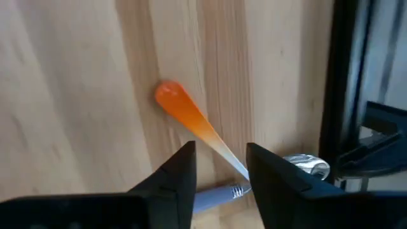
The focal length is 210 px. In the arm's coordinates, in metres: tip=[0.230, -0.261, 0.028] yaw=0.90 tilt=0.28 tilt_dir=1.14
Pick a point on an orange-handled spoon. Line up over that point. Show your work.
Orange-handled spoon: pixel (190, 124)
Going straight down, the gripper lands at: (209, 128)
Error right in the image ≈ -0.013 m
Error up in the image ≈ 0.004 m
Image right, in the arm's axes = (cos(yaw), sin(yaw)) = (cos(0.90), sin(0.90)) = (0.622, 0.783)
Image up, in the arm's axes = (-sin(yaw), cos(yaw)) = (-0.783, 0.622)
Move = error right * image right + error up * image up = -0.013 * (0.622, 0.783) + 0.004 * (-0.783, 0.622) = (-0.011, -0.008) m
New position = tip + move = (0.230, -0.261) + (-0.011, -0.008) = (0.219, -0.269) m
Distance to move = sqrt((-0.011)^2 + (-0.008)^2) = 0.014 m
Lined up before the move (within 0.02 m)? 0.014 < 0.02, so yes
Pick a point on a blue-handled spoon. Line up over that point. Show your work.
Blue-handled spoon: pixel (213, 195)
Going straight down, the gripper lands at: (209, 128)
Error right in the image ≈ 0.004 m
Error up in the image ≈ -0.055 m
Image right, in the arm's axes = (cos(yaw), sin(yaw)) = (cos(0.90), sin(0.90)) = (0.622, 0.783)
Image up, in the arm's axes = (-sin(yaw), cos(yaw)) = (-0.783, 0.622)
Move = error right * image right + error up * image up = 0.004 * (0.622, 0.783) + (-0.055) * (-0.783, 0.622) = (0.046, -0.031) m
New position = tip + move = (0.230, -0.261) + (0.046, -0.031) = (0.276, -0.292) m
Distance to move = sqrt(0.046^2 + (-0.031)^2) = 0.055 m
Lined up before the move (within 0.02 m)? 0.055 >= 0.02, so no
